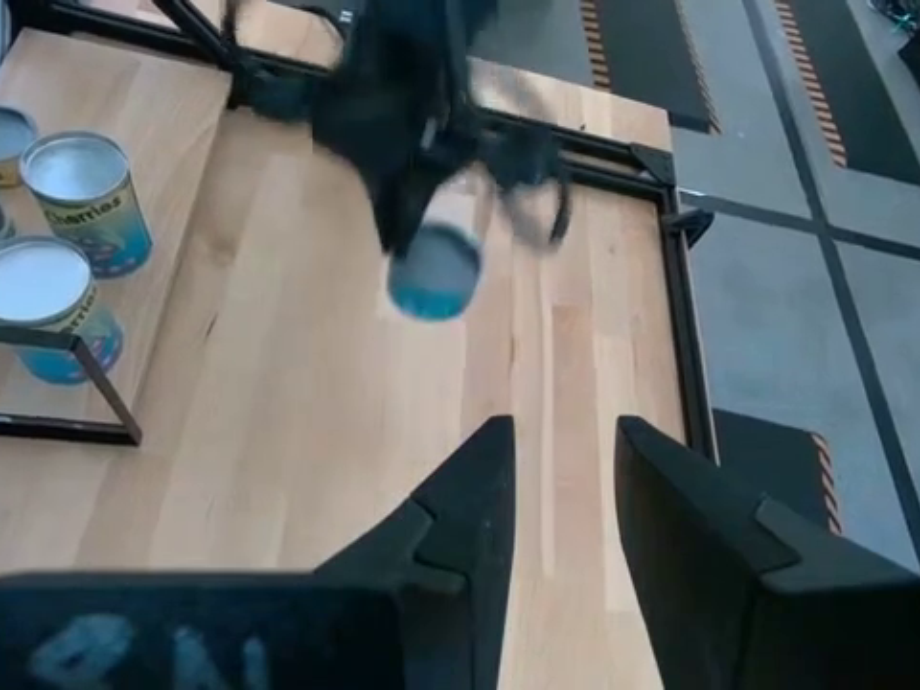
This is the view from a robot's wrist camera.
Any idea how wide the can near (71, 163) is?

roughly 6.4 cm

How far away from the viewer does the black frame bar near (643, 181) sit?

roughly 81.1 cm

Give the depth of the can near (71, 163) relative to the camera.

roughly 45.4 cm

